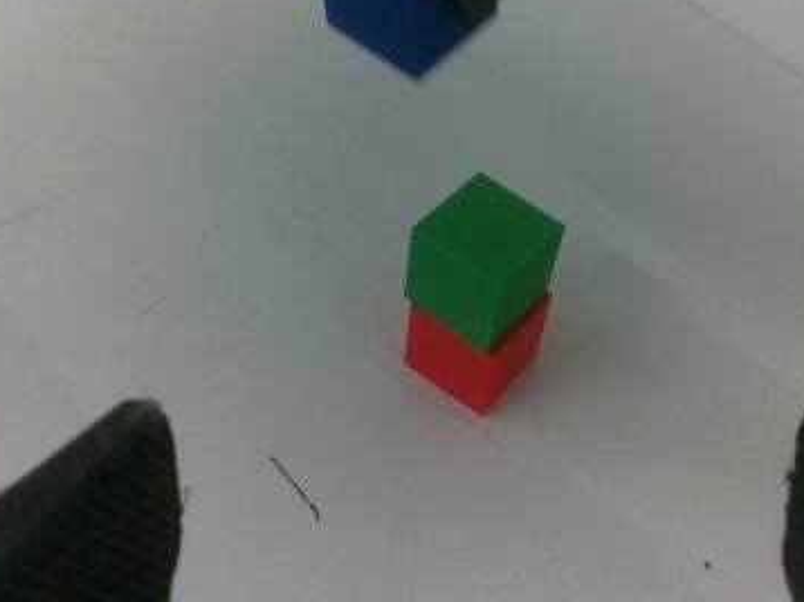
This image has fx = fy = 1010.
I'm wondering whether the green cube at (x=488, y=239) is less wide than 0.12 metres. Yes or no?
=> yes
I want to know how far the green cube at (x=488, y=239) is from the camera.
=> The distance from the camera to the green cube at (x=488, y=239) is 0.446 metres.
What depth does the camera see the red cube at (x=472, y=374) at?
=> In camera coordinates, the red cube at (x=472, y=374) has a depth of 0.481 metres.
